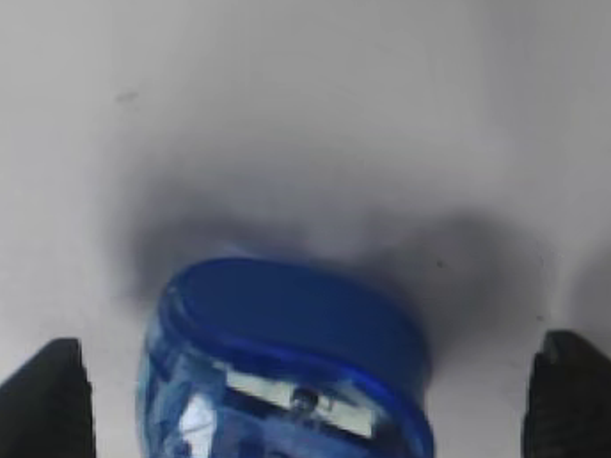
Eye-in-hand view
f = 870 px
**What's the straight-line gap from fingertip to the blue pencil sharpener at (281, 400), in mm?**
Around 10 mm

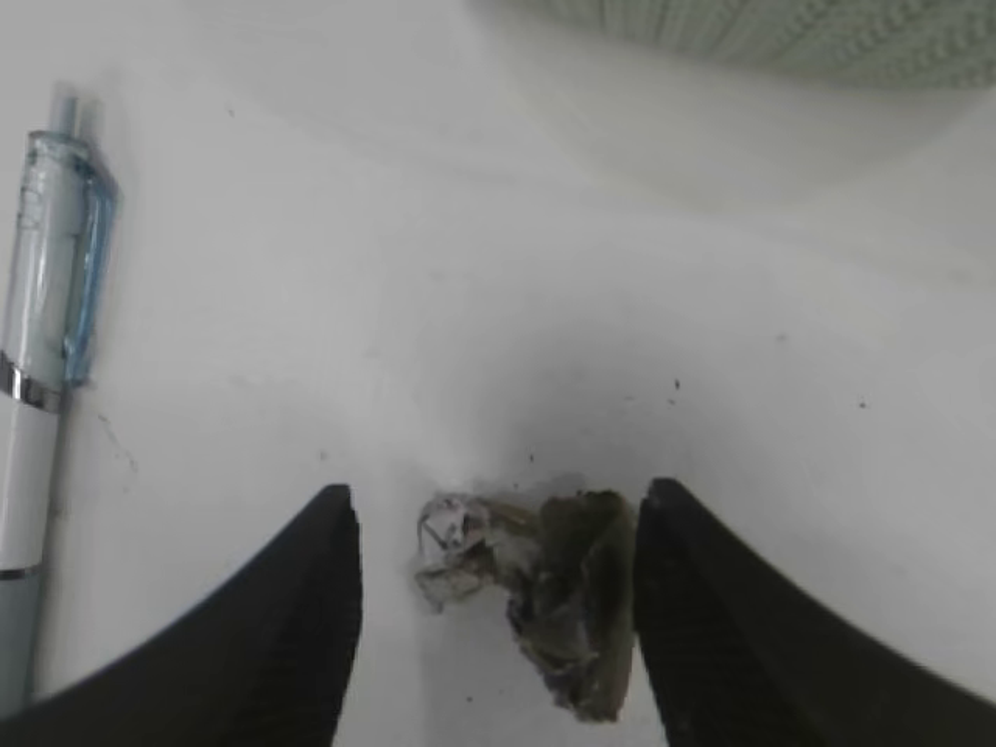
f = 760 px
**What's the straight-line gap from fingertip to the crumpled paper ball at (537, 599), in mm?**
Around 16 mm

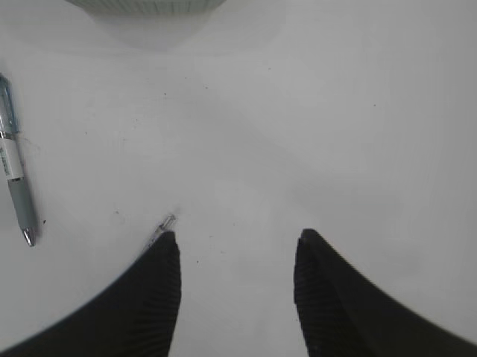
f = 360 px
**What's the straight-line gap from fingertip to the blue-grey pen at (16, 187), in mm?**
Around 237 mm

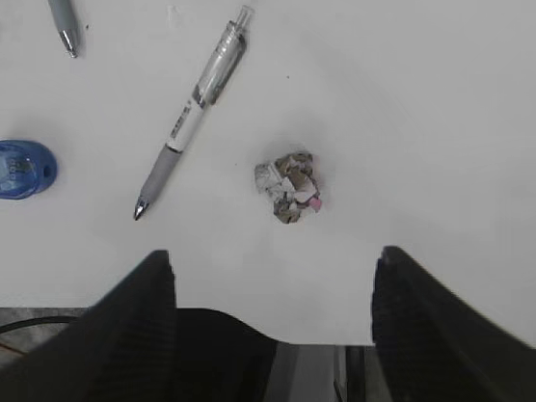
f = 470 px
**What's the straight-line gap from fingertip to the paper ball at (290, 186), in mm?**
Around 145 mm

